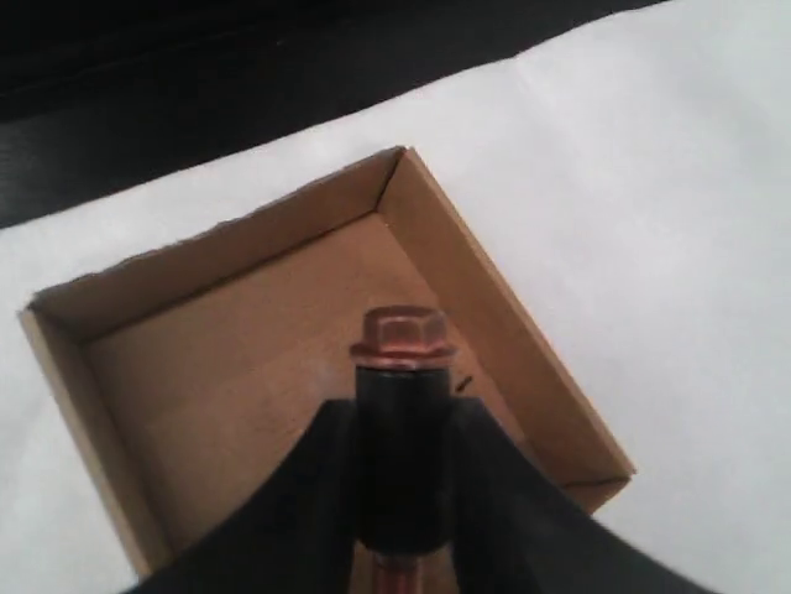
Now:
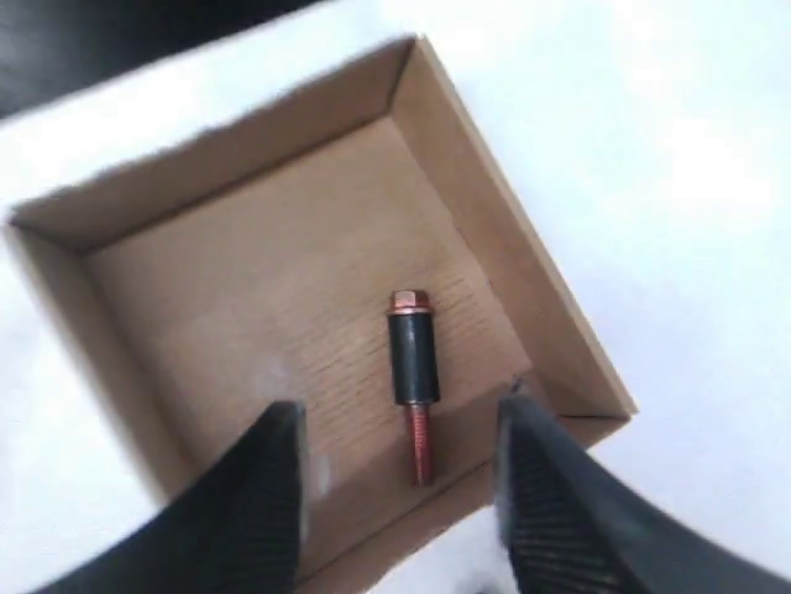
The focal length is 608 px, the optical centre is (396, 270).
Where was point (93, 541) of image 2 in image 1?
out of view
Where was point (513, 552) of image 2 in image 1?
on the gripper
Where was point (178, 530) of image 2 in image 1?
on the gripper
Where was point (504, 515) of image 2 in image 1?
on the gripper
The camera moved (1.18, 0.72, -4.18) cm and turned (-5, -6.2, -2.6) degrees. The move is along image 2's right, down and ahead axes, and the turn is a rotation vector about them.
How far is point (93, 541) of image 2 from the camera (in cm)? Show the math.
In image 1: out of view, so can't triangulate
Depth by eye ≈ 24.9 cm
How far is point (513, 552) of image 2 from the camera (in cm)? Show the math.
In image 1: it moves with the camera, so can't triangulate
Depth by eye ≈ 10.5 cm
